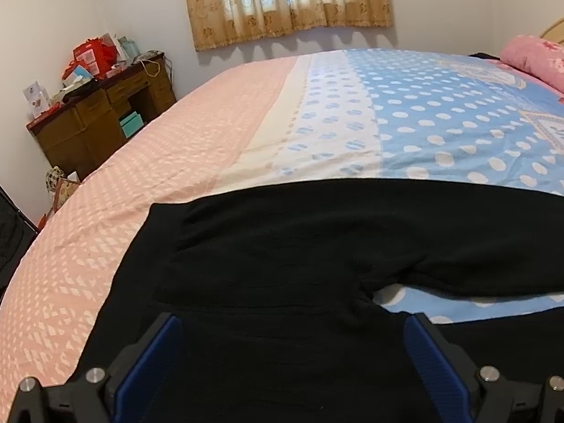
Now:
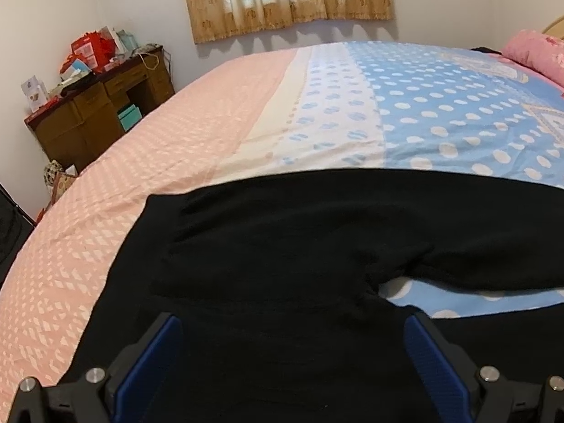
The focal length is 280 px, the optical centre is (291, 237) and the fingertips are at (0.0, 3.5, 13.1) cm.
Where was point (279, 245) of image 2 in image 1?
[278, 254]
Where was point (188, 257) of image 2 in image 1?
[190, 265]
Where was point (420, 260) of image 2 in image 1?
[414, 269]
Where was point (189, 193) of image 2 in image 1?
[191, 202]
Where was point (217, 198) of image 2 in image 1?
[219, 207]
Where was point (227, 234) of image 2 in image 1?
[228, 243]
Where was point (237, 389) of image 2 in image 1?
[237, 390]
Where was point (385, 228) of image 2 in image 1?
[380, 237]
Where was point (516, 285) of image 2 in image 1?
[509, 291]
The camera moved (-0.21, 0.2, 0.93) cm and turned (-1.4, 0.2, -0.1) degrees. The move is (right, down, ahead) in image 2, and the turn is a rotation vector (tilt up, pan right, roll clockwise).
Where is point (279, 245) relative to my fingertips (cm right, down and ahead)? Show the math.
Match in image 1: (278, 254)
Lens distortion: small
Without the rotation = (278, 254) rotated by (1.4, -0.2, 0.1) degrees = (277, 247)
Shift in x = 277 − 279 = -2 px, too small to triangulate
Estimated depth ≈ 24.2 cm
Right of the camera = (x − centre x) × depth / focal length = (279 − 291) × 24.2 / 280 = -1.0 cm
Down from the camera = (y − centre y) × depth / focal length = (245 − 237) × 24.2 / 280 = 0.7 cm
Offset = (right, down, depth) − fingertips = (-1.0, 0.7, 24.2) − (0.0, 3.5, 13.1) = (-1.0, -2.8, 11.1) cm
Between the fingers? no
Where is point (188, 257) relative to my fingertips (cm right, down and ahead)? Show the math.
Match in image 1: (190, 265)
Lens distortion: small
Without the rotation = (190, 265) rotated by (1.4, -0.2, 0.1) degrees = (189, 258)
Shift in x = 189 − 188 = 1 px, too small to triangulate
Estimated depth ≈ 24.5 cm
Right of the camera ≈ -9.5 cm
Down from the camera ≈ 1.8 cm
Offset = (right, down, depth) − fingertips = (-9.5, 1.8, 24.5) − (0.0, 3.5, 13.1) = (-9.5, -1.7, 11.4) cm
Between the fingers? no
